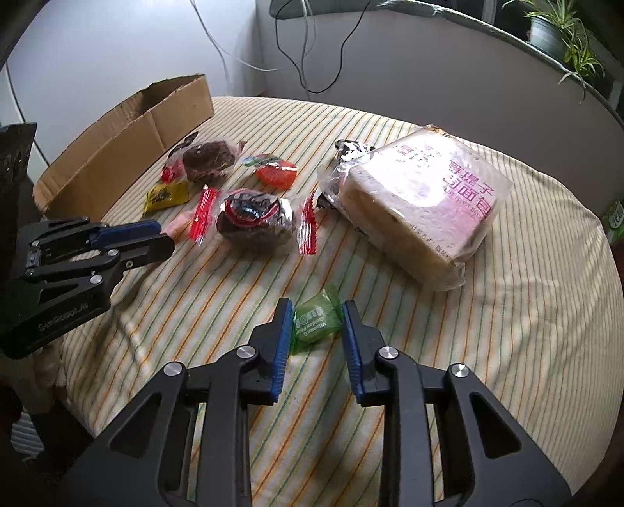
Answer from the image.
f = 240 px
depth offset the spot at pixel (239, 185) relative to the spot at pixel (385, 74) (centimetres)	-26.3
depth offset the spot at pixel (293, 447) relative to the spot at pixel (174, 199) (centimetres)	-9.4
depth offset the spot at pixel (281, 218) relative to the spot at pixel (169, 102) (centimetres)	-6.1
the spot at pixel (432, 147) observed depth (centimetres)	14.5
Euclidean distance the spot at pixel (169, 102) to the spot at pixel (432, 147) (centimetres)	26.7
